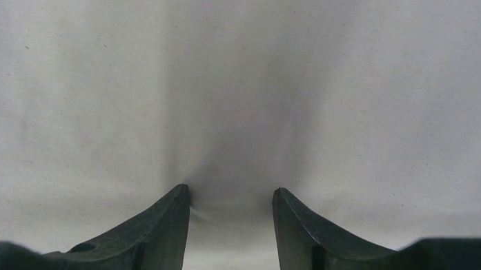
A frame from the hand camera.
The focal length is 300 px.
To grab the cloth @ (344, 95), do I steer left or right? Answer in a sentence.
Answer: The lateral correction needed for the cloth @ (344, 95) is to the right.
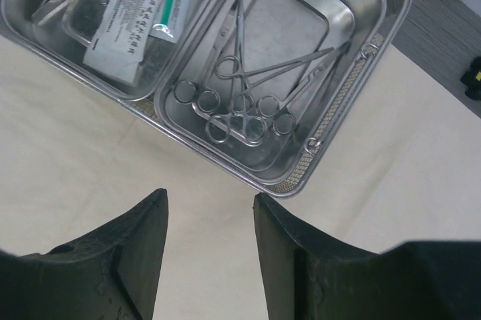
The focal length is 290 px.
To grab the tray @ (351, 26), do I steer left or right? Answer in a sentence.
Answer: The lateral correction needed for the tray @ (351, 26) is to the right.
